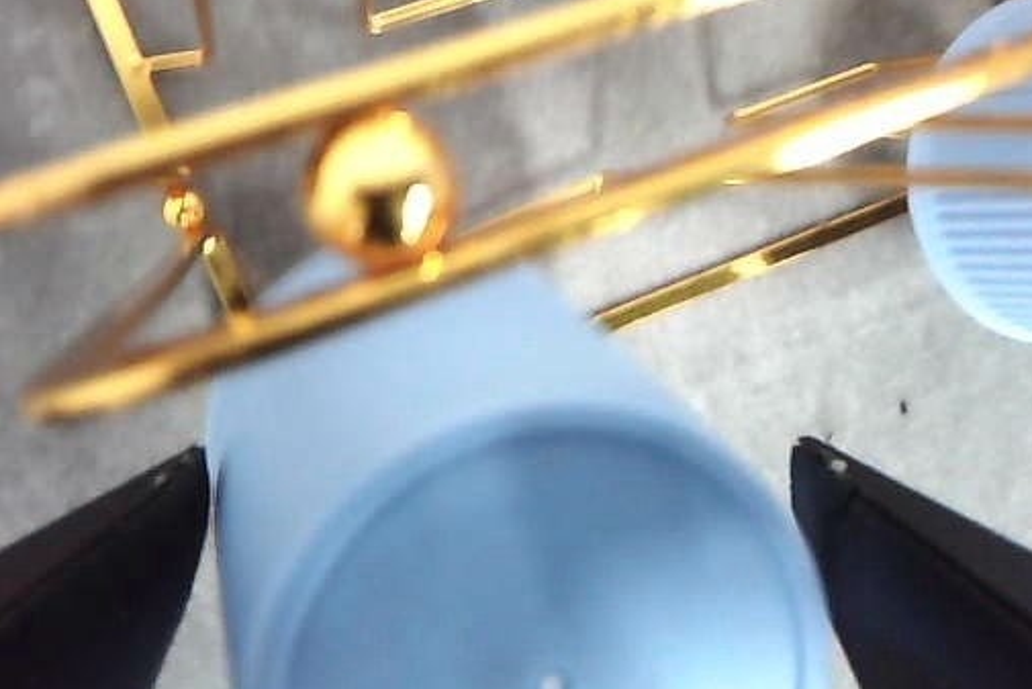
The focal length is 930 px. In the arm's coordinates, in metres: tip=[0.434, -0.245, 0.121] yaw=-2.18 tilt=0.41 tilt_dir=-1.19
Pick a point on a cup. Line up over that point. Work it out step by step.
Cup: pixel (509, 591)
Spot straight below the gripper: (503, 473)
Offset right in the picture ≈ -0.009 m
Offset up in the picture ≈ -0.004 m
Picture right, in the arm's axes = (cos(yaw), sin(yaw)) = (cos(-2.18), sin(-2.18)) = (-0.572, -0.820)
Picture up, in the arm's axes = (-sin(yaw), cos(yaw)) = (0.820, -0.572)
Move = offset right · picture right + offset up · picture up = -0.009 · (-0.572, -0.820) + (-0.004) · (0.820, -0.572) = (0.002, 0.010) m
Target = tip + move = (0.434, -0.245) + (0.002, 0.010) = (0.436, -0.235) m
Length of the move = √(0.002² + 0.010²) = 0.010 m
Lined up before the move (within 0.02 m)? 0.010 < 0.02, so yes
